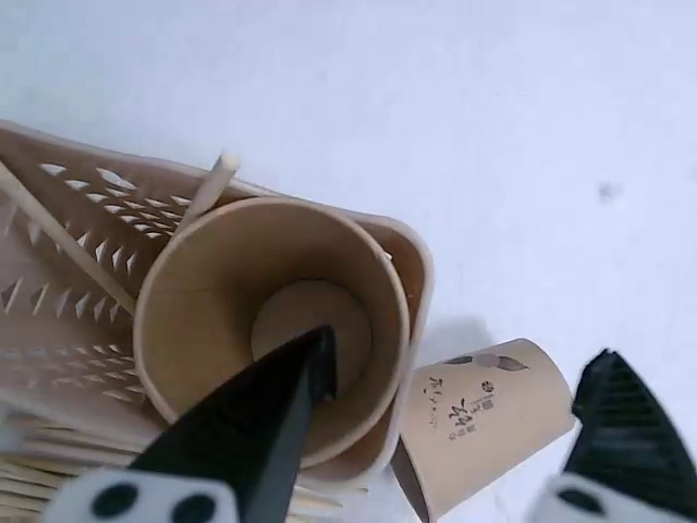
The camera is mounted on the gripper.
the camera and the spot at pixel <80, 159> more than 400 millimeters apart?
no
Is the spot at pixel <185, 121> nearer than 500 millimeters to the camera or not?
yes
Which is further into the scene, the spot at pixel <426, 445> or the spot at pixel <441, 325>? Answer in a sentence.
Depth comparison of the spot at pixel <426, 445> and the spot at pixel <441, 325>: the farther is the spot at pixel <441, 325>.
By how much does the camera's distance to the spot at pixel <58, 320> exceed its distance to the spot at pixel <249, 388>? No need to be exact. Answer in a sentence.
How much farther the spot at pixel <58, 320> is than the spot at pixel <249, 388> from the camera: 107 millimeters.
distance camera the spot at pixel <549, 159>
No need to be exact. Answer in a sentence.
The distance between the lens and the spot at pixel <549, 159> is 309 millimeters.
distance from the spot at pixel <549, 159> to the spot at pixel <441, 325>? No need to be exact. Answer in a sentence.
The straight-line distance between the spot at pixel <549, 159> and the spot at pixel <441, 325> is 125 millimeters.
What's the length of the vector from the spot at pixel <426, 445> to the spot at pixel <185, 121>? No need to be exact. Answer in a sentence.
The actual distance between the spot at pixel <426, 445> and the spot at pixel <185, 121> is close to 237 millimeters.
